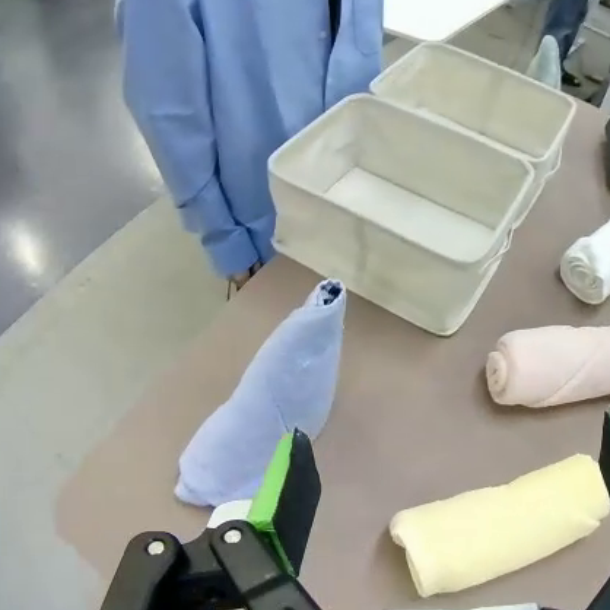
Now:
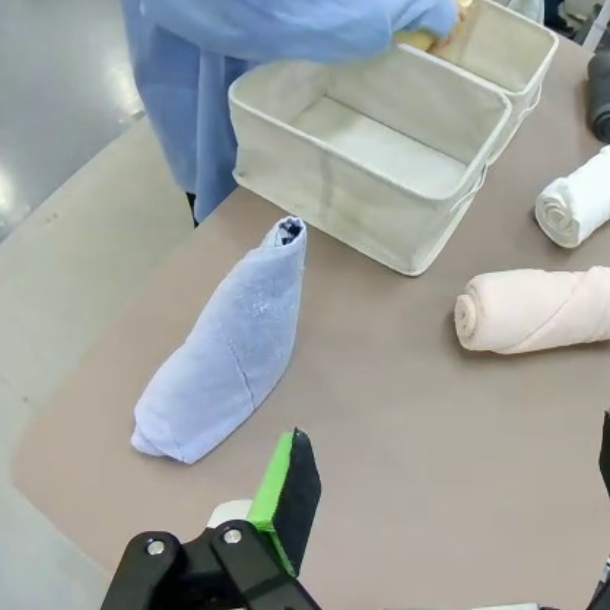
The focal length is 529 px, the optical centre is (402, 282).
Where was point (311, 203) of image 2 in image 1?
[347, 268]
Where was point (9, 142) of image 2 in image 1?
[42, 206]
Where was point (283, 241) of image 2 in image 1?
[324, 302]
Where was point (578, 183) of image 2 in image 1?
[600, 241]
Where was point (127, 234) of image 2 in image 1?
[161, 299]
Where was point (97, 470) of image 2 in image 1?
[140, 519]
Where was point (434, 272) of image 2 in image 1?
[465, 331]
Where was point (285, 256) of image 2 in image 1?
[326, 315]
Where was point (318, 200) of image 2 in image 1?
[353, 265]
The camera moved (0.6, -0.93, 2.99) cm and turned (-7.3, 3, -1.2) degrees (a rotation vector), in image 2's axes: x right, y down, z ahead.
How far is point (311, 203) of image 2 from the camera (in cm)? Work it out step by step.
In image 1: (347, 268)
Lens distortion: small
Without the rotation = (347, 268) rotated by (7.3, -3, 1.2) degrees = (319, 198)
Shift in x = 319 - 311 = 8 px, too small to triangulate
Depth: about 60.4 cm
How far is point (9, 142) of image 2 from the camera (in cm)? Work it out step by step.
In image 1: (42, 206)
Lens distortion: too large to triangulate
Depth: about 164.2 cm
